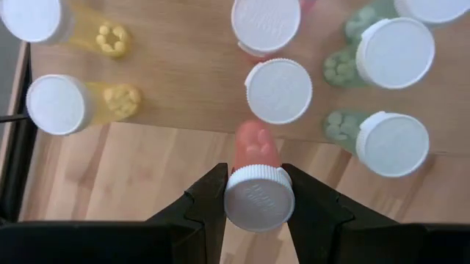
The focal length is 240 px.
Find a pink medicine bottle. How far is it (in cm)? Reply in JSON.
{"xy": [258, 199], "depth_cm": 8.3}
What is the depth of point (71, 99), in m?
0.099
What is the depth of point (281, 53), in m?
0.147
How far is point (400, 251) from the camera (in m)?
0.040
